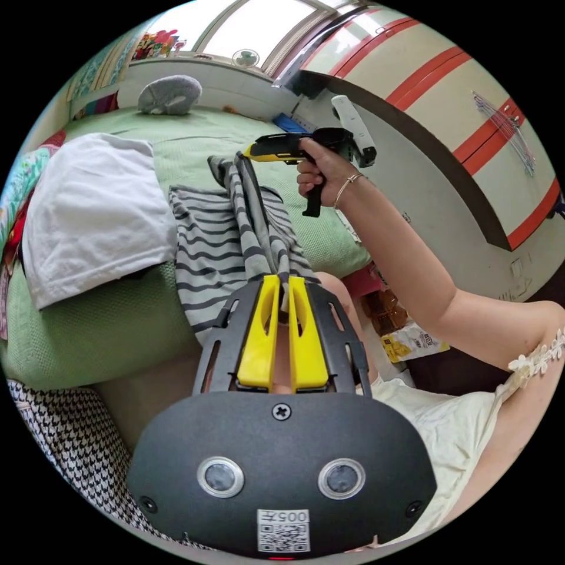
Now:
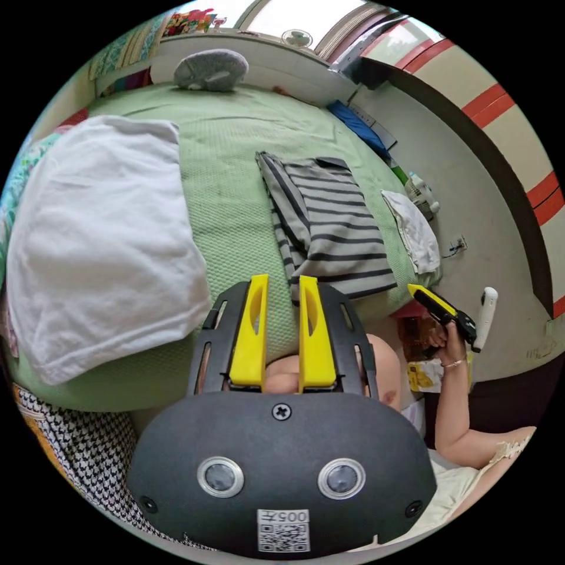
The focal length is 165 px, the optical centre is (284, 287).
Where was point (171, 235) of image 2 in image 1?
[156, 202]
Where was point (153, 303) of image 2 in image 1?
[143, 239]
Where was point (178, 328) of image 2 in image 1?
[157, 255]
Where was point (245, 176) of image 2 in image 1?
[201, 179]
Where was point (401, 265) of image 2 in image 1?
[338, 234]
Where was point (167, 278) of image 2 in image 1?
[153, 224]
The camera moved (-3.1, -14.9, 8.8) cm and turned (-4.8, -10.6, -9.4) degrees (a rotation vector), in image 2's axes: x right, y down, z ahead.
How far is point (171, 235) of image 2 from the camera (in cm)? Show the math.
Same point in image 1: (156, 202)
Lens distortion: too large to triangulate
Estimated depth ~ 16.2 cm
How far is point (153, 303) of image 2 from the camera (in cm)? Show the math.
Same point in image 1: (143, 239)
Lens distortion: too large to triangulate
Estimated depth ~ 14.6 cm
